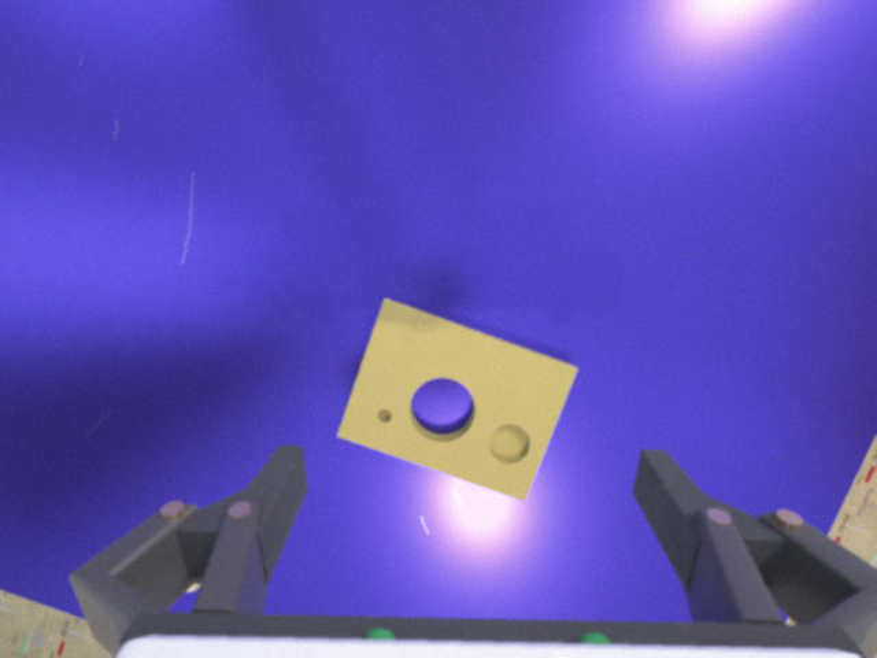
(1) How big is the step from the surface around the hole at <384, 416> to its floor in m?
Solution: roughly 0.003 meters
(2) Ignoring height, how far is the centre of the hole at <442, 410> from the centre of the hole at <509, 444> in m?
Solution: roughly 0.033 meters
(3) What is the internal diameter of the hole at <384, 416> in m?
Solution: roughly 0.006 meters
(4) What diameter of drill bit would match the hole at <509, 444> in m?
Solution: roughly 0.018 meters
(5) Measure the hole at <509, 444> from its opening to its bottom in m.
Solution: roughly 0.004 meters
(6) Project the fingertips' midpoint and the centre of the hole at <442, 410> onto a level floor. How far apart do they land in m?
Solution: roughly 0.008 meters
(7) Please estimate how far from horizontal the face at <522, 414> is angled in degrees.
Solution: roughly 0 deg
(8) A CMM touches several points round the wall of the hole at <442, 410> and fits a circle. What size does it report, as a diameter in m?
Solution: roughly 0.029 meters
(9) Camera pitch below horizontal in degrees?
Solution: roughly 84 deg
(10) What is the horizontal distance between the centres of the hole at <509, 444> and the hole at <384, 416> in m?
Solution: roughly 0.057 meters
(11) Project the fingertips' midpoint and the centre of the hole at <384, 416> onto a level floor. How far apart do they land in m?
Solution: roughly 0.034 meters
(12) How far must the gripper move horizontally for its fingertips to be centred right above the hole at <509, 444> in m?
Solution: roughly 0.028 meters
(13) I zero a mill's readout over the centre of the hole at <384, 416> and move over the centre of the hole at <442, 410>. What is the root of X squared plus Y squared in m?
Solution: roughly 0.026 meters
